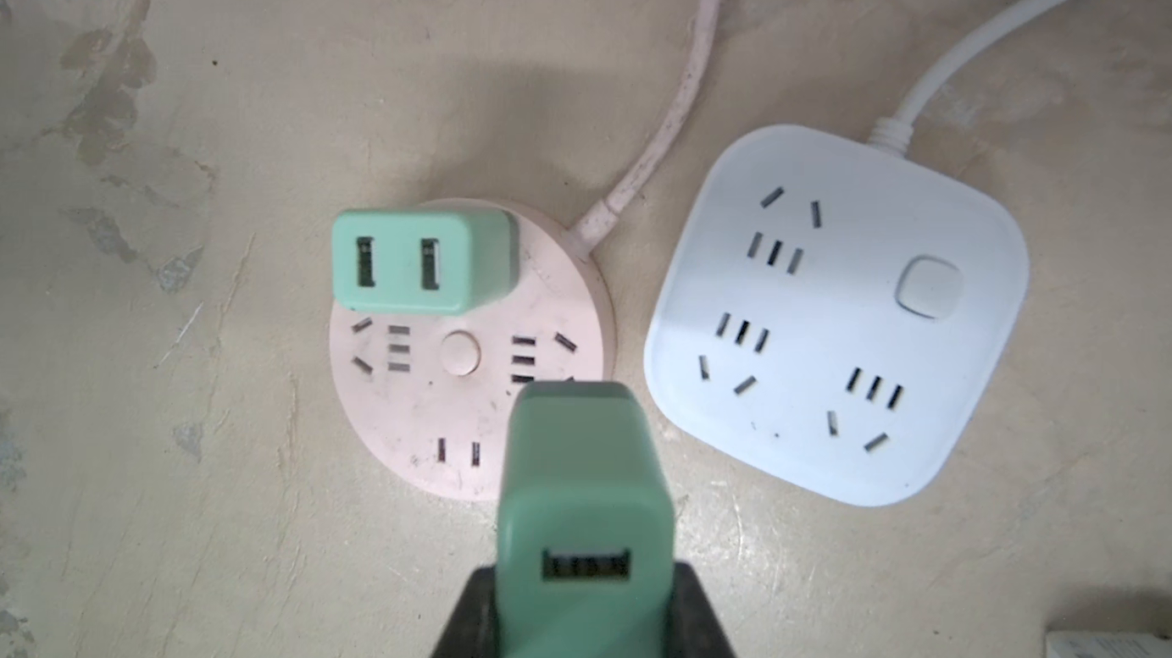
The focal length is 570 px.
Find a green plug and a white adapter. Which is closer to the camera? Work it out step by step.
Green plug: pixel (585, 504), depth ≈ 8.0 cm
White adapter: pixel (845, 284), depth ≈ 17.1 cm
Compare the depths: 8.0 < 17.1
Closer to the camera: green plug
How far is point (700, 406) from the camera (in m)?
0.183
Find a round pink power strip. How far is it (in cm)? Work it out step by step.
Pixel: (432, 377)
Edge pixels: (370, 451), (565, 236)
Span in pixels = sqrt((565 - 370)^2 + (451 - 236)^2) = 290 px
Real span ≈ 10.2 cm
Depth = focal length * real span / span in pixels = 570 * 10.2 / 290 = 20.0 cm
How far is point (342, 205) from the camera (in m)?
0.231
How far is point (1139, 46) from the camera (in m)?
0.176
